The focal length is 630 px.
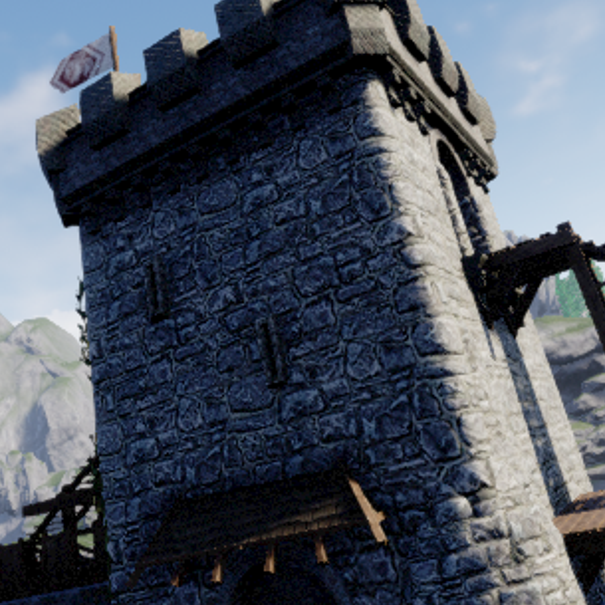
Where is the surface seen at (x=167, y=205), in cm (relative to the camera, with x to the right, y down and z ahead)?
(-360, -268, 1681)

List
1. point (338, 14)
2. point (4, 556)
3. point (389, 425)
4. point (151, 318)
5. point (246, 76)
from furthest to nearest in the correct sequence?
point (4, 556), point (151, 318), point (246, 76), point (338, 14), point (389, 425)

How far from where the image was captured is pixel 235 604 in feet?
47.7

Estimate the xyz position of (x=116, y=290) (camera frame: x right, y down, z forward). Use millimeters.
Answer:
(-5049, -433, 17423)

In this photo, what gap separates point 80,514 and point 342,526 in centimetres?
1436

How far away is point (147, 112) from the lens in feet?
55.7

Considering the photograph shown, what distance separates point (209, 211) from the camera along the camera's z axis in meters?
16.0

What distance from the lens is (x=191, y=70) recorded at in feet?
51.9

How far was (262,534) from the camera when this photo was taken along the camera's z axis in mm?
13528

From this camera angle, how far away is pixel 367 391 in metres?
13.3

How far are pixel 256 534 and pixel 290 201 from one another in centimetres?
714

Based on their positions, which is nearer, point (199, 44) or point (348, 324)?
point (348, 324)

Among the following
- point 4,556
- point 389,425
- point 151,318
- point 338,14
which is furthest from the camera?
point 4,556

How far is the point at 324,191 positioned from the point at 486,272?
14.7ft

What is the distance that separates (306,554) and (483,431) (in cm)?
436

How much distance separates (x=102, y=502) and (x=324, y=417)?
22.4 ft

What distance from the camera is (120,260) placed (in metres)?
17.5

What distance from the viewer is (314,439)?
13812 millimetres

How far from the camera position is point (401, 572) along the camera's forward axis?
41.3ft

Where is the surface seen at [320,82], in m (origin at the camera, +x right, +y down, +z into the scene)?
(0.42, -5.20, 14.29)

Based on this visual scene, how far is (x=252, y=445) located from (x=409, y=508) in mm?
3767

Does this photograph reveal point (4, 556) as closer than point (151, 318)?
No

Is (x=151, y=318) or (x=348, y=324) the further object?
(x=151, y=318)
